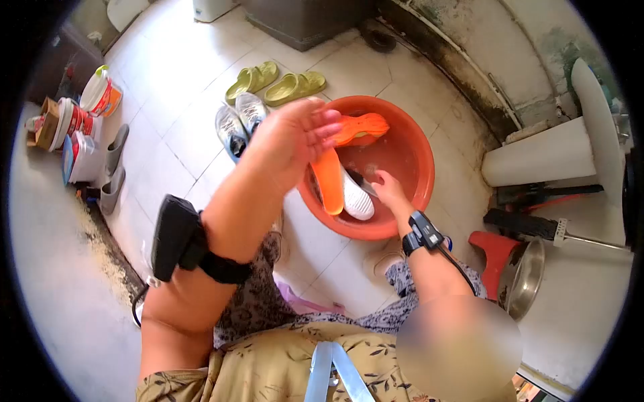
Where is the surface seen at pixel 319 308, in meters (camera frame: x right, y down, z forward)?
(-0.022, 0.393, 0.677)

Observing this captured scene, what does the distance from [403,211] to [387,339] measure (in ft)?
0.863

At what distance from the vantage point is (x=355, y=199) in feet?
2.089

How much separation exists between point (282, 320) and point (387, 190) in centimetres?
35.3

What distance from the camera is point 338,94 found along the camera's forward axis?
801mm

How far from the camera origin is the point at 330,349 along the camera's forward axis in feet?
0.657

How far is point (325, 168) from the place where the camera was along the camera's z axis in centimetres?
62.7

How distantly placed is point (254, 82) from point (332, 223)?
624 millimetres

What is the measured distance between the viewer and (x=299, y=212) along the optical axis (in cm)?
74.0

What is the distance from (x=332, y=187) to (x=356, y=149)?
0.169 metres

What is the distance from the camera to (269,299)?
31.8 cm

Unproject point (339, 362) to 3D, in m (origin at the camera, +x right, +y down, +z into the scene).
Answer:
(0.015, 0.183, 0.180)

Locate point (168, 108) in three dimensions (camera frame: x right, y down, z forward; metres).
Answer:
(-0.735, -0.432, 0.688)

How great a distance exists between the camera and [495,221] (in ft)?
2.809

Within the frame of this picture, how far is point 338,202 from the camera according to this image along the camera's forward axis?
2.088 ft

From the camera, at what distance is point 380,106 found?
0.637 meters

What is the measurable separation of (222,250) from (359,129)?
591mm

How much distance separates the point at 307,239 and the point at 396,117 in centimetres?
54.1
